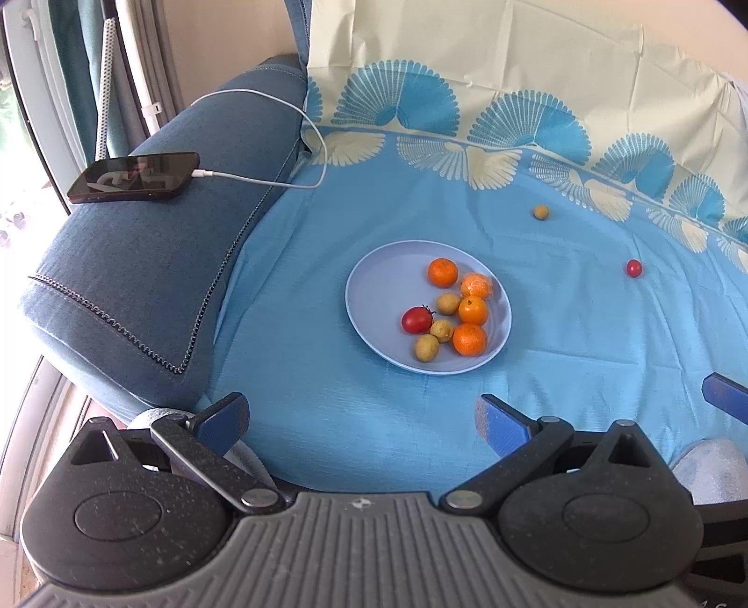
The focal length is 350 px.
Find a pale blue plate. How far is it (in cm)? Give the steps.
Location: (388, 281)
Edge pixels: (346, 287), (510, 328)
Span in pixels = √((510 - 346)² + (328 - 287)²) = 169 px
Actual span ≈ 19.9 cm
Depth = focal length × actual span / span in pixels = 350 × 19.9 / 169 = 41.2 cm
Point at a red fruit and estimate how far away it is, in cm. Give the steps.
Location: (416, 322)
Edge pixels: (401, 321), (432, 318)
Span in pixels = √((432 - 401)² + (321 - 318)²) = 31 px
Actual span ≈ 3.5 cm
Depth = focal length × actual span / span in pixels = 350 × 3.5 / 31 = 39.5 cm
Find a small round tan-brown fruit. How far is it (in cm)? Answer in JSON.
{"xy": [427, 345], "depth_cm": 36.1}
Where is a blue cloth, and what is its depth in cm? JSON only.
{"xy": [601, 345], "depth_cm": 38.9}
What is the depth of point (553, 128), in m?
0.591
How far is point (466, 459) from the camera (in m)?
0.311
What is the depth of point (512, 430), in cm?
11.0
